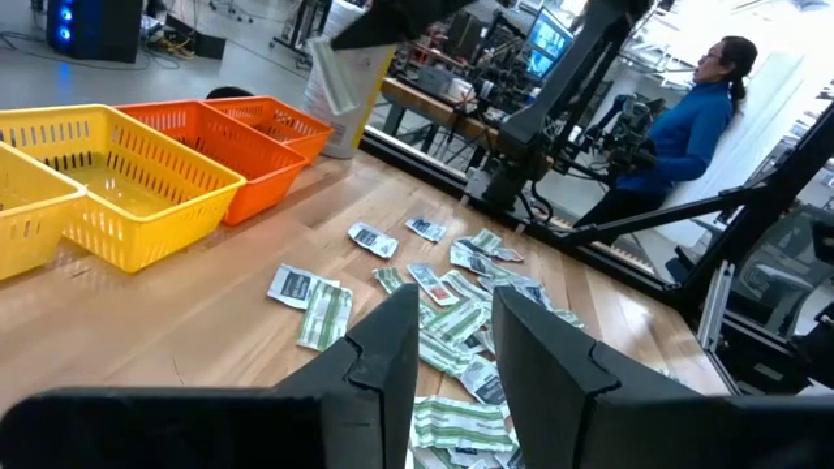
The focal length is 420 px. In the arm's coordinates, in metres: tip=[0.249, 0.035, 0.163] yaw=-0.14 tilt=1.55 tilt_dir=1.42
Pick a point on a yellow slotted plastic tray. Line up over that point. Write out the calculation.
Yellow slotted plastic tray: at (160, 190)
Where the gripper would land: below the image
Error right in the image ≈ -0.207 m
Error up in the image ≈ 0.274 m
Image right, in the arm's axes = (cos(yaw), sin(yaw)) = (cos(-0.14), sin(-0.14)) = (0.990, -0.140)
Image up, in the arm's axes = (-sin(yaw), cos(yaw)) = (0.140, 0.990)
Move = error right × image right + error up × image up = -0.207 × (0.990, -0.140) + 0.274 × (0.140, 0.990) = (-0.167, 0.300) m
Goal = tip + move = (0.249, 0.035) + (-0.167, 0.300) = (0.082, 0.335) m
Distance to move = √((-0.167)² + 0.300²) = 0.343 m
Lined up before moving (within 0.02 m)? 0.343 ≥ 0.02, so no
